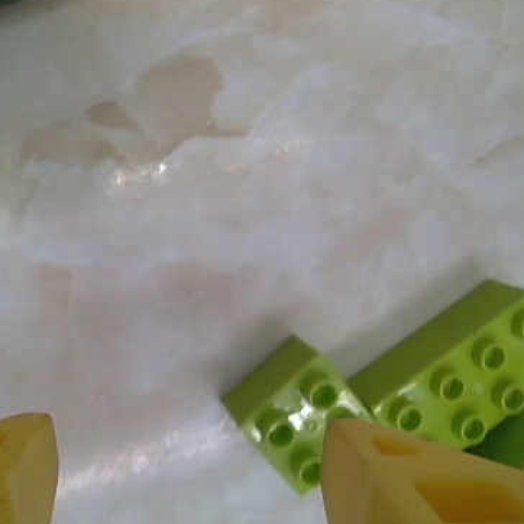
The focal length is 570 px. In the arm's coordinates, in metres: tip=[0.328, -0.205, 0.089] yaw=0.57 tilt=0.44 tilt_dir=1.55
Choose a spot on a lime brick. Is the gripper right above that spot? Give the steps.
Lime brick: pixel (284, 403)
Spot straight below the gripper: (123, 331)
Error right in the picture ≈ 0.042 m
Error up in the picture ≈ -0.018 m
Picture right, in the arm's axes = (cos(yaw), sin(yaw)) = (cos(0.57), sin(0.57)) = (0.842, 0.540)
Picture up, in the arm's axes = (-sin(yaw), cos(yaw)) = (-0.540, 0.842)
Move = error right × picture right + error up × picture up = 0.042 × (0.842, 0.540) + (-0.018) × (-0.540, 0.842) = (0.045, 0.008) m
Goal = tip + move = (0.328, -0.205) + (0.045, 0.008) = (0.373, -0.197) m
Length of the move = √(0.045² + 0.008²) = 0.046 m
Lined up (within 0.02 m)? 0.046 ≥ 0.02, so no
